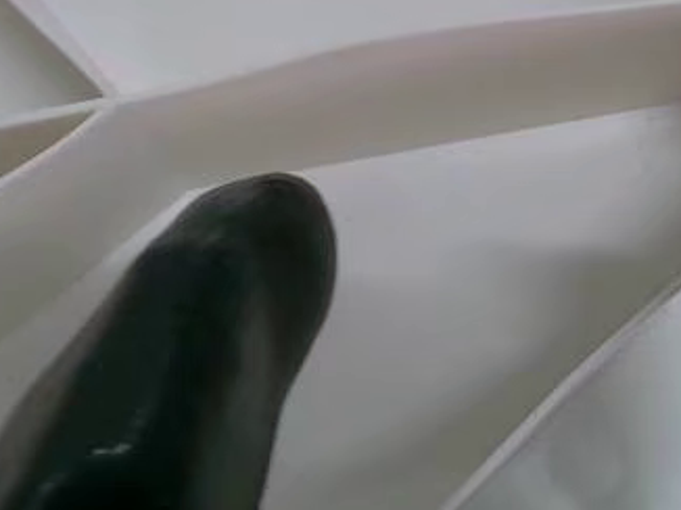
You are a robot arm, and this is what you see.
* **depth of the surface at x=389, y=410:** 12 cm
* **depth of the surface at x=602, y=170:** 13 cm
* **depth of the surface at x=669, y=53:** 12 cm
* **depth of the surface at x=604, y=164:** 13 cm
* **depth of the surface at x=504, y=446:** 11 cm
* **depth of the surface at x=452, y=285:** 12 cm
